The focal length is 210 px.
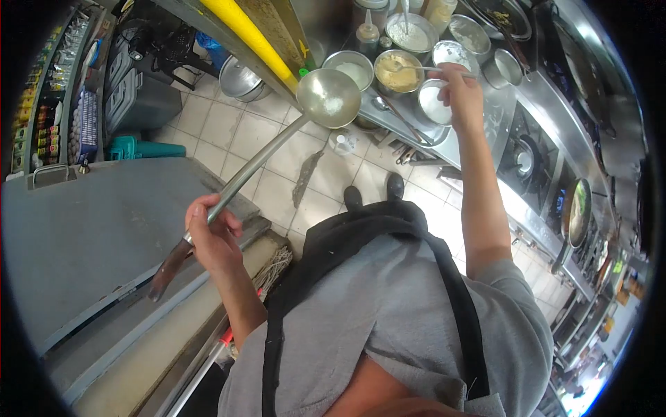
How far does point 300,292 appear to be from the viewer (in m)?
0.271

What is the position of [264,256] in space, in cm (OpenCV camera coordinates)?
(-34.0, 25.9, 108.2)

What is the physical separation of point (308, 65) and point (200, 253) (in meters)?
0.432

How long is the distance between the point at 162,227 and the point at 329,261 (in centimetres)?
71.7

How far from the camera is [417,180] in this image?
1224mm

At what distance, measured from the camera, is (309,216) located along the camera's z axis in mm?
1345

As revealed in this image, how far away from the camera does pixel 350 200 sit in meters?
1.302

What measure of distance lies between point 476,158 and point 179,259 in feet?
1.501

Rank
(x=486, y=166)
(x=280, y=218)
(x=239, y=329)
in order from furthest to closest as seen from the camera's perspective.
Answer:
(x=280, y=218), (x=239, y=329), (x=486, y=166)

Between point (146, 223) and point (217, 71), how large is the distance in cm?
102.6

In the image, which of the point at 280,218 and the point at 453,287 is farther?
the point at 280,218

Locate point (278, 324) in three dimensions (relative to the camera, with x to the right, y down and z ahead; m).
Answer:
(-0.061, 0.142, 0.227)

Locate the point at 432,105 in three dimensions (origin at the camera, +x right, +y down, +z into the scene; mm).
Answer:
(264, -259, 454)

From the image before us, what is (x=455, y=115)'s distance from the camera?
0.278 meters

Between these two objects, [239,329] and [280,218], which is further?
[280,218]

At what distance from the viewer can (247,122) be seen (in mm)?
1258

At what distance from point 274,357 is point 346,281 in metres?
0.133

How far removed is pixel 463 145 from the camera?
0.292m

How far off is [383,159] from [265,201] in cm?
79.2

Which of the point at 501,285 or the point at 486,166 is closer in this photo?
the point at 501,285

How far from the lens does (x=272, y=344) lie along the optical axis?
0.200 meters

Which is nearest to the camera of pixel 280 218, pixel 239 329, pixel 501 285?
pixel 501 285

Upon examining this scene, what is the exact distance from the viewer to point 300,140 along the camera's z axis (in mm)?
1270
